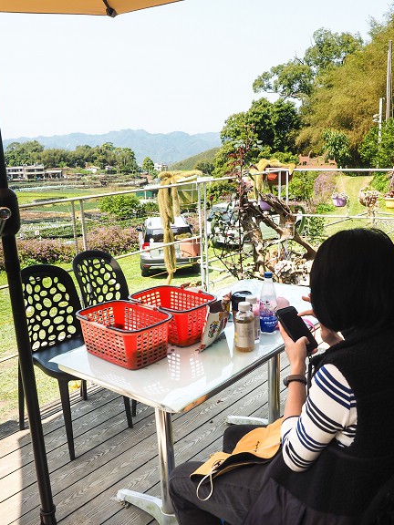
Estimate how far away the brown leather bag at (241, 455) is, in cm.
132.6
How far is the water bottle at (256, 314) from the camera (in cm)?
197.7
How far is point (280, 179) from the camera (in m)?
5.18
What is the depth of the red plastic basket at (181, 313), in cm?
206.6
